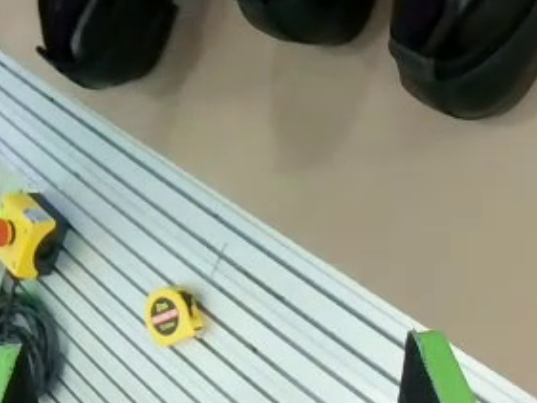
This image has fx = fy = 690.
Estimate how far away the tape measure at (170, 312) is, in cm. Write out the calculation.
True size ~ 5.8 cm
Edges: (161, 288), (182, 341)
Apparent size = sqrt((182 - 161)**2 + (341 - 288)**2) = 57 px
Depth = focal length * true size / apparent size = 690 * 5.8 / 57 = 70.2 cm
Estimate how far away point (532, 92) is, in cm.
36.1
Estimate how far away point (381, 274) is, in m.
0.418
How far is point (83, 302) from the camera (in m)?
0.801
